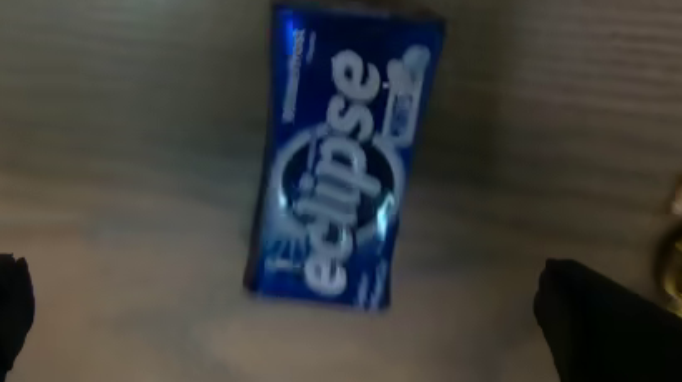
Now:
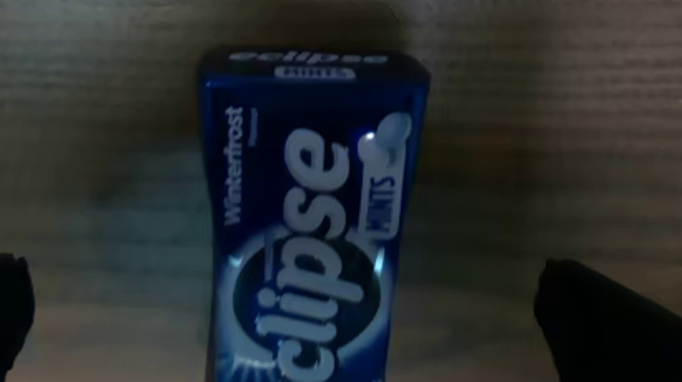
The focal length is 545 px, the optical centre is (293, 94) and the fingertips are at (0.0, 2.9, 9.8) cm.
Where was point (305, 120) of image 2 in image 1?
[350, 44]
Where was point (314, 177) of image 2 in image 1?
[353, 89]
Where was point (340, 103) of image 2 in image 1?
[377, 34]
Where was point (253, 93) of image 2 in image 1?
[314, 21]
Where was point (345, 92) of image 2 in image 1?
[382, 25]
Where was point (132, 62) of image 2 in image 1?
out of view
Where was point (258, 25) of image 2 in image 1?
out of view
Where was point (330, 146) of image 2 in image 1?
[366, 66]
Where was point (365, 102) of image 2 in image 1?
[396, 34]
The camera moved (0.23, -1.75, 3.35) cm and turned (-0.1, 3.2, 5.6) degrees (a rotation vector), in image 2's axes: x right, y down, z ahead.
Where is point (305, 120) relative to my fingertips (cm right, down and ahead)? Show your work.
Same point in image 1: (350, 44)
Lens distortion: small
Corrected for the turn = (350, 44) rotated by (0.1, -3.2, -5.6) degrees = (314, 39)
Shift in y = 39 - 120 = -81 px
Pixels from centre = 39 - 94 = -55 px
Depth = (focal length * move down - pixels from centre * move ahead) / shift = (545 * (-1.75) - (-55) * 3.35) / (-81) = (-953.75 - (-184.25)) / (-81) = -769.5 / (-81) = 9.5 cm
Right of the camera = (x - centre x) * depth / focal length = (305 - 293) * 9.5 / 545 = 0.2 cm
Down from the camera = (y - centre y) * depth / focal length = (120 - 94) * 9.5 / 545 = 0.5 cm
Offset = (right, down, depth) - fingertips = (0.2, 0.5, 9.5) - (0.0, 2.9, 9.8) = (0.2, -2.4, -0.3) cm
Between the fingers? no
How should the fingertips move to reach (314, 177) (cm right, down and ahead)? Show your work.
Same point in image 1: (353, 89)
Lens distortion: small
Corrected for the turn = (353, 89) rotated by (0.1, -3.2, -5.6) degrees = (322, 84)
Shift in y = 84 - 177 = -93 px
Pixels from centre = 84 - 94 = -10 px
Depth = (focal length * move down - pixels from centre * move ahead) / shift = (545 * (-1.75) - (-10) * 3.35) / (-93) = (-953.75 - (-33.5)) / (-93) = -920.25 / (-93) = 9.9 cm
Right of the camera = (x - centre x) * depth / focal length = (314 - 293) * 9.9 / 545 = 0.4 cm
Down from the camera = (y - centre y) * depth / focal length = (177 - 94) * 9.9 / 545 = 1.5 cm
Offset = (right, down, depth) - fingertips = (0.4, 1.5, 9.9) - (0.0, 2.9, 9.8) = (0.4, -1.4, 0.1) cm
Between the fingers? maybe
